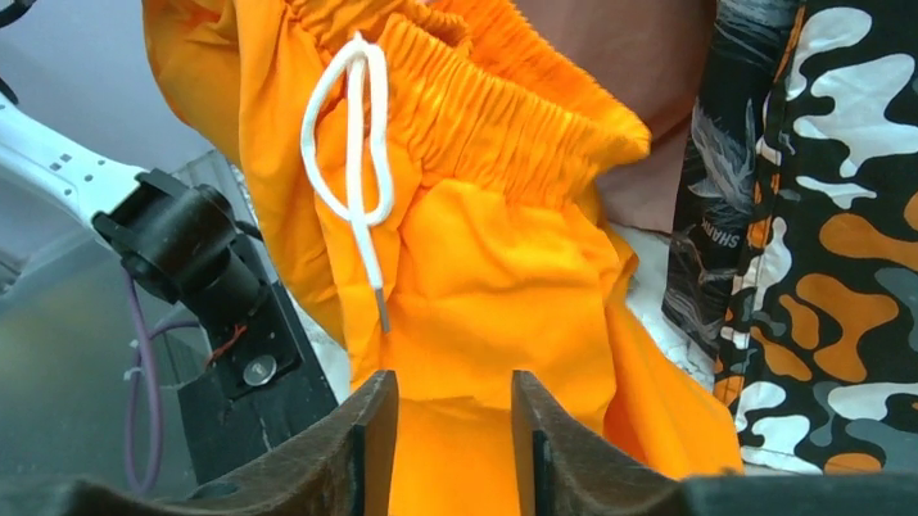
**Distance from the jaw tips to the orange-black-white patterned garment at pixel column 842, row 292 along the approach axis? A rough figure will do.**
~11 cm

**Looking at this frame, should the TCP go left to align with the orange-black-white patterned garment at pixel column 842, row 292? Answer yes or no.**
No

